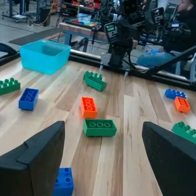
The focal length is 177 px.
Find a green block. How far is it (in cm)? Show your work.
Pixel: (100, 127)
Edge pixels: (83, 127), (116, 127)
Span in the image = 116 - 83 = 33 px
Real span ~ 6.9 cm
Depth = focal length * real span / span in the image = 177 * 6.9 / 33 = 37.0 cm
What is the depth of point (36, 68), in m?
0.59
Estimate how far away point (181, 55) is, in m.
0.68
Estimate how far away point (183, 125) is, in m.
0.42
